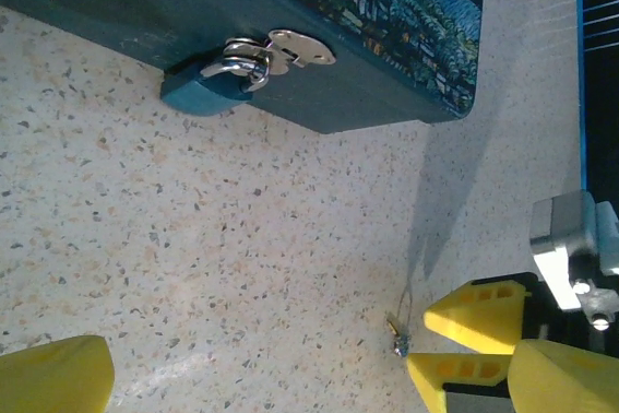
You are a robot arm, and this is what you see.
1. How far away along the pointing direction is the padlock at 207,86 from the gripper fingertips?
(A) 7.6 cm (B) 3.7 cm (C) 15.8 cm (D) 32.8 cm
(A)
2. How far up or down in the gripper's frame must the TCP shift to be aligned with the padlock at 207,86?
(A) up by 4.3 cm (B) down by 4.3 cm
(A)
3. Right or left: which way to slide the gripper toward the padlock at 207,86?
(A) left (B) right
(A)
